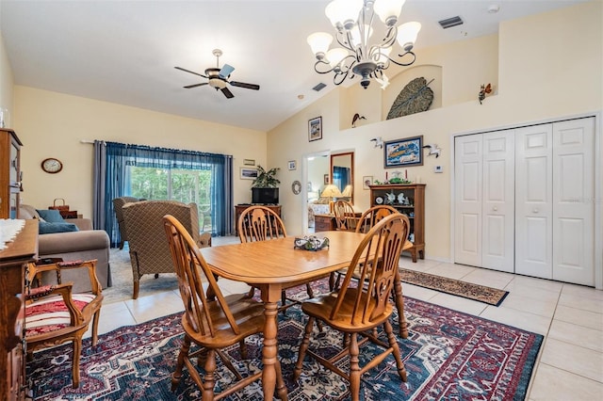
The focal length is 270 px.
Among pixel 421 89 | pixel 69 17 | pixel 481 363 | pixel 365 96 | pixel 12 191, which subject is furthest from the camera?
pixel 365 96

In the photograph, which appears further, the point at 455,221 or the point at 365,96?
the point at 365,96

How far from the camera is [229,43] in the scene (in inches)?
153

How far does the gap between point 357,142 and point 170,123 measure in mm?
4164

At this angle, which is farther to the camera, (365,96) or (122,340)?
(365,96)

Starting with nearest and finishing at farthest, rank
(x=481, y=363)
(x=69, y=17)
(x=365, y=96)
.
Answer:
(x=481, y=363) → (x=69, y=17) → (x=365, y=96)

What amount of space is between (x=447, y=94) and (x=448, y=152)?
959 mm

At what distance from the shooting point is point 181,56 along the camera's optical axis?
406 cm

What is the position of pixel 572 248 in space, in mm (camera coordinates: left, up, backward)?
(-3211, -564, -3191)

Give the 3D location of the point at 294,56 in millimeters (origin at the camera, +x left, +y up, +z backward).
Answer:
(116, 2364, -4430)

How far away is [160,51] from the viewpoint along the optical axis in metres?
3.93

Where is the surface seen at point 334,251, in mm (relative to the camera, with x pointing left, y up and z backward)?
(-219, -337, -1767)

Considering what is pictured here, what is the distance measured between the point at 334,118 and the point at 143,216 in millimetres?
4333

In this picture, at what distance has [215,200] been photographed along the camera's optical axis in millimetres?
6840

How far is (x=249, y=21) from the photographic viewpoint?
3.51 metres

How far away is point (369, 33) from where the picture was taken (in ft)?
8.20

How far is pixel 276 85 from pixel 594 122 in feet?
15.1

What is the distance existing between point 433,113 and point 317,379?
164 inches

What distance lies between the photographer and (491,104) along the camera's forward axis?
3.70 meters

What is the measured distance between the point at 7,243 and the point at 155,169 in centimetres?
573

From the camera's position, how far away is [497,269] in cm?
373

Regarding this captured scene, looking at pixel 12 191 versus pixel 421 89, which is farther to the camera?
pixel 421 89

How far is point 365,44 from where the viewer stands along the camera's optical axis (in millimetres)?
2500
